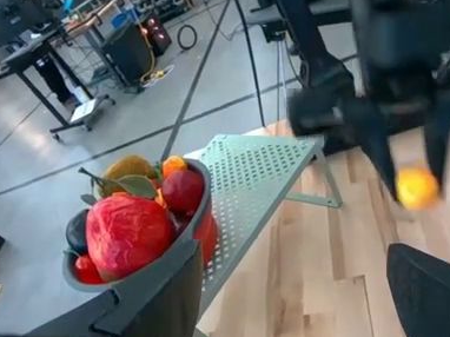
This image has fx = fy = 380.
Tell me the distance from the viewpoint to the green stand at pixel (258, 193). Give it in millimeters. Estimated at 512 mm.
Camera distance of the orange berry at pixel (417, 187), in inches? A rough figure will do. The depth is 11 in.
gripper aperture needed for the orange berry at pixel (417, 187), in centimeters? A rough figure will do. Close to 3 cm.
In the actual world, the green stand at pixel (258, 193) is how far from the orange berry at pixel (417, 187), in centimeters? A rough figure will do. Looks like 26 cm.
